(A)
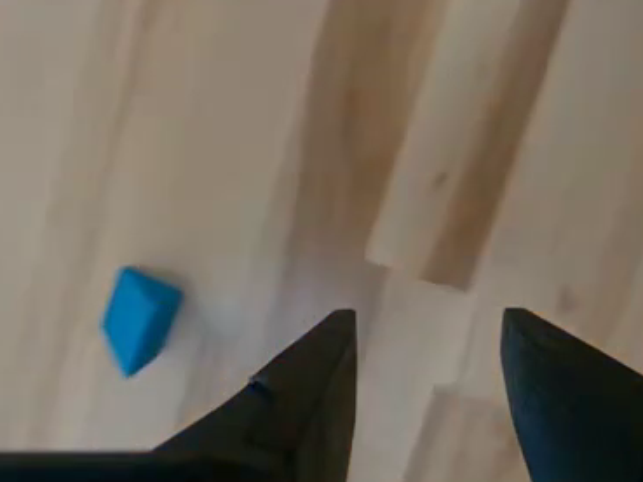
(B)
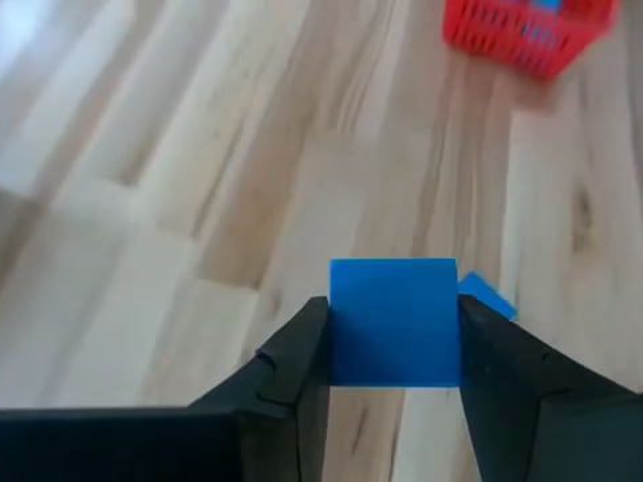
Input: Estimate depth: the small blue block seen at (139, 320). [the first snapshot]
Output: Somewhere near 9 in.
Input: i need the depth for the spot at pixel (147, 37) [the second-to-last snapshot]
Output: 9 in or so.
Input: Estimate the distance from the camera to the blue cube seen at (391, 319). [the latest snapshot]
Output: 4 in from the camera.
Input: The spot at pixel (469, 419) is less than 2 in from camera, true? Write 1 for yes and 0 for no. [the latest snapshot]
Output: 0
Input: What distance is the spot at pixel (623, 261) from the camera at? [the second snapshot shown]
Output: It's roughly 10 in from the lens.
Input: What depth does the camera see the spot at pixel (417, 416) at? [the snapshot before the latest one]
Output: The depth is 9 in.
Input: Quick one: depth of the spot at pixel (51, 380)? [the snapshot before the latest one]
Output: It's about 10 in away.
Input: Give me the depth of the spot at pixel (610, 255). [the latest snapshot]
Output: About 10 in from the camera.
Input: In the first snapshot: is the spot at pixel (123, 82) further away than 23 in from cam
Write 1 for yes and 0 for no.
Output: 0
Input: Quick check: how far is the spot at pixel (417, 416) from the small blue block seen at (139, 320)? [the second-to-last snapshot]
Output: I'd say 5 in.
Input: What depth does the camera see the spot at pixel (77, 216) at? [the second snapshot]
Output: Around 10 in.
